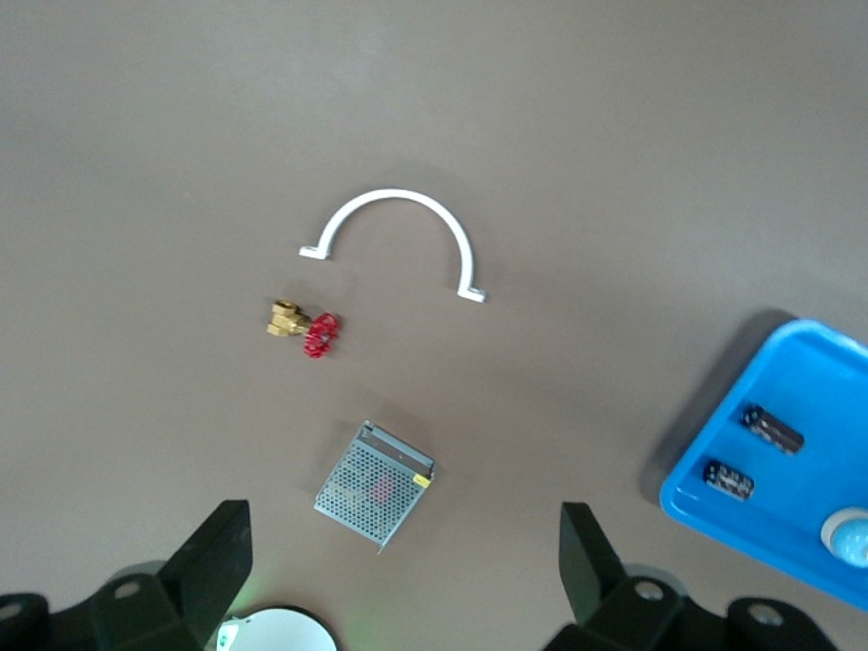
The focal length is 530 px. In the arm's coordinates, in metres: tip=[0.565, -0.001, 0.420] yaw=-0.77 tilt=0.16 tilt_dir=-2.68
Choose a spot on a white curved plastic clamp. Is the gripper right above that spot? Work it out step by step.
White curved plastic clamp: at (318, 251)
Where the gripper would land: (450, 294)
Offset right in the image ≈ -0.138 m
Offset up in the image ≈ 0.050 m
Image right, in the arm's axes = (cos(yaw), sin(yaw)) = (cos(-0.77), sin(-0.77)) = (0.718, -0.696)
Image up, in the arm's axes = (-sin(yaw), cos(yaw)) = (0.696, 0.718)
Move = offset right · image right + offset up · image up = -0.138 · (0.718, -0.696) + 0.050 · (0.696, 0.718) = (-0.064, 0.132) m
Target = tip + move = (0.565, -0.001) + (-0.064, 0.132) = (0.501, 0.131) m
Distance to move = √((-0.064)² + 0.132²) = 0.147 m
Lined up (within 0.02 m)? 0.147 ≥ 0.02, so no
